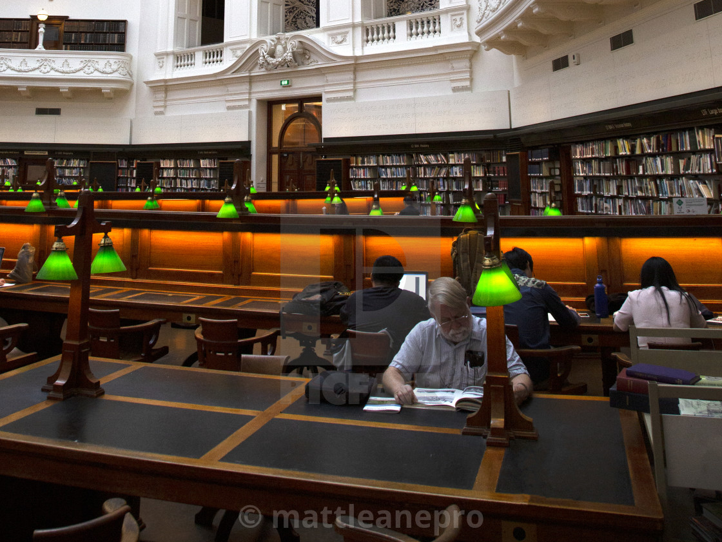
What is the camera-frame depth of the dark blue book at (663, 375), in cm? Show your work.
Edges: (626, 368), (698, 380)
Real span parallel to the image plane ≈ 23.3 cm
Apparent span = √((698 - 626)² + (380 - 368)²) = 73 px
Focal length ≈ 510 px
Distance = focal length · real span / apparent span = 510 · 23.3 / 73 = 162.8 cm
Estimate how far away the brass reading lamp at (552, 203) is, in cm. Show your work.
Edges: (551, 180), (551, 216)
Real span parallel to the image plane ≈ 38.8 cm
Apparent span = 216 - 180 = 36 px
Distance = focal length · real span / apparent span = 510 · 38.8 / 36 = 549.7 cm
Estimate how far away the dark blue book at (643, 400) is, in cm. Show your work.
Edges: (609, 396), (678, 408)
Real span parallel to the image plane ≈ 22.8 cm
Apparent span = √((678 - 609)² + (408 - 396)²) = 70 px
Distance = focal length · real span / apparent span = 510 · 22.8 / 70 = 166.1 cm
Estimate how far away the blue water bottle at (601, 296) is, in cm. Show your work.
Edges: (599, 274), (602, 318)
Real span parallel to the image plane ≈ 31.0 cm
Apparent span = √((602 - 599)² + (318 - 274)²) = 44 px
Distance = focal length · real span / apparent span = 510 · 31.0 / 44 = 359.3 cm
